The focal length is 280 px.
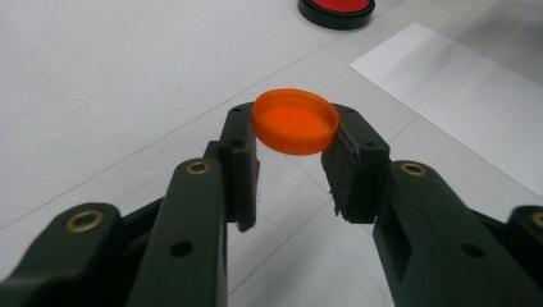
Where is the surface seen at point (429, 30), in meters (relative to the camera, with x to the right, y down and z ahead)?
(0.145, -0.114, 0.254)

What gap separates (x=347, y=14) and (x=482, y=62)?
121mm

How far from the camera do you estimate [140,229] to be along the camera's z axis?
7.2 cm

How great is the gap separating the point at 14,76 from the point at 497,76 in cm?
35.4

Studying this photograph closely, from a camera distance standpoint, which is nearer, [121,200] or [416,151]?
[121,200]

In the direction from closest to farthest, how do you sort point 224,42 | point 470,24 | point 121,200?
point 121,200 → point 224,42 → point 470,24

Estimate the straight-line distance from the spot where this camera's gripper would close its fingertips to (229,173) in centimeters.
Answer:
3.1

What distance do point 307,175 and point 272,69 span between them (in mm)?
91

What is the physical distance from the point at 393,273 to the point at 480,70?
0.229m

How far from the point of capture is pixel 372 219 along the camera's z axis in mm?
91

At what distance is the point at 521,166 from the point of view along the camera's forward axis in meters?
0.174

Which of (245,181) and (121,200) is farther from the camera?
(121,200)

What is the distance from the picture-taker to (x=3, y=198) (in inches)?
5.39

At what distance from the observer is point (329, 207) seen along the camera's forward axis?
149 millimetres

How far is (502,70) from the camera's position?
0.227m

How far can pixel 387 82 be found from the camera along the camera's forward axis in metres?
0.208

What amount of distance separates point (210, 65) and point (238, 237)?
12.8 centimetres

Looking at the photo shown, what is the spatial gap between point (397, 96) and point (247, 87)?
108 millimetres

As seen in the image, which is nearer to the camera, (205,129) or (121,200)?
(121,200)

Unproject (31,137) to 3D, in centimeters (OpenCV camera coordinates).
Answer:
(-13.7, -0.9, 15.7)

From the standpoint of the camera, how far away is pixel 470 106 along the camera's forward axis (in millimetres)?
201

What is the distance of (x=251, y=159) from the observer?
84mm

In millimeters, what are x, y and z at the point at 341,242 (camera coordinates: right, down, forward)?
(35, 44, 139)

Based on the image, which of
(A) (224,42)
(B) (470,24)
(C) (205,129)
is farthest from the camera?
(B) (470,24)

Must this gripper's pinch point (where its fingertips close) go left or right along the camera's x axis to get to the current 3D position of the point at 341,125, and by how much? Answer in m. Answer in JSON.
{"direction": "right", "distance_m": 0.020}

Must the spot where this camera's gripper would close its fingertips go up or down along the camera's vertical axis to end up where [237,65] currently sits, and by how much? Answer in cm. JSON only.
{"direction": "up", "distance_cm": 6.0}

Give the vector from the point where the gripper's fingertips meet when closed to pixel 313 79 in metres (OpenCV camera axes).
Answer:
(0.026, -0.049, 0.096)
